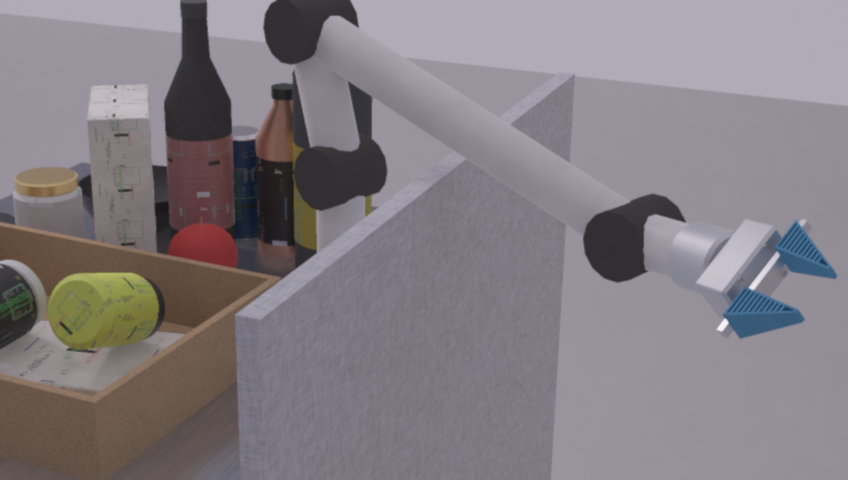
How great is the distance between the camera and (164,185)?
1.745 metres

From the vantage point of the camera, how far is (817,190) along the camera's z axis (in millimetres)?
4613

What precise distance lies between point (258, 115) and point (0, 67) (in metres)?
1.423

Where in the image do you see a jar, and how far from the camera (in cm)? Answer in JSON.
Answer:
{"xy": [105, 310], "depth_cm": 124.2}

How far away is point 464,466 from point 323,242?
299mm

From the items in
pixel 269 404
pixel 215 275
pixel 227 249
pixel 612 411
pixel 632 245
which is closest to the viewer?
pixel 269 404

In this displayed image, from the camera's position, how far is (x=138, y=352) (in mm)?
1326

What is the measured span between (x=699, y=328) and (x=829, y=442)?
62.0 centimetres

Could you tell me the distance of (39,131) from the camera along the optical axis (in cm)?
510.0

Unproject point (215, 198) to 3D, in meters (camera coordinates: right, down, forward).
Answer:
(-0.239, -0.048, 1.555)

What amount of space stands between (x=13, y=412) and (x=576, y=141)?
4.113m

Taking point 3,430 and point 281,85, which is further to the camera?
point 281,85

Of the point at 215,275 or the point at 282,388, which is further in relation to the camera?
the point at 215,275

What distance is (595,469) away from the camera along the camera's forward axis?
2836mm

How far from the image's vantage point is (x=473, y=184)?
133.5cm

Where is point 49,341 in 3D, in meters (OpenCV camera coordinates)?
(-0.371, 0.101, 1.345)

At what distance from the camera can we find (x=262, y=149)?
1.568 m

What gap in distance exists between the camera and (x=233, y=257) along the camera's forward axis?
1.492 metres
